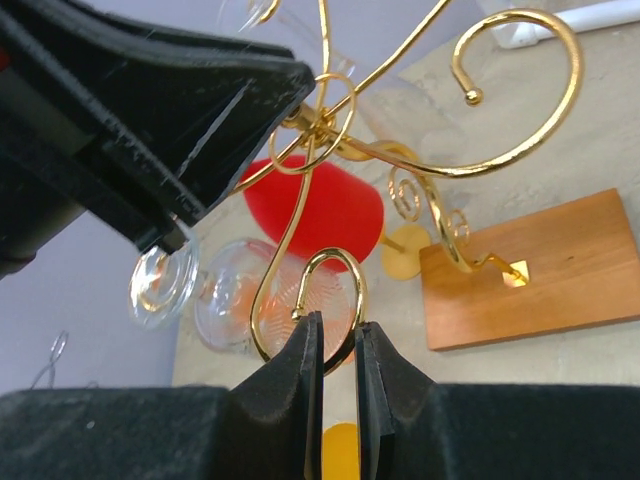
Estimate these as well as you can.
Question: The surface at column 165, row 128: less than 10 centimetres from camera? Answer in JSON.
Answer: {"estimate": false}

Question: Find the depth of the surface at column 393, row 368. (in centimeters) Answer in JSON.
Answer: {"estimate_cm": 9.5}

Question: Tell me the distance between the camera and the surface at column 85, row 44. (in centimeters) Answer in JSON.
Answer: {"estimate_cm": 12.5}

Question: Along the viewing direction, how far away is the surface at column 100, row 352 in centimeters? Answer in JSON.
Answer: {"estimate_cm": 77.2}

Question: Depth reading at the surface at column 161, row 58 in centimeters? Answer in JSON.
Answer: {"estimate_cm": 14.1}

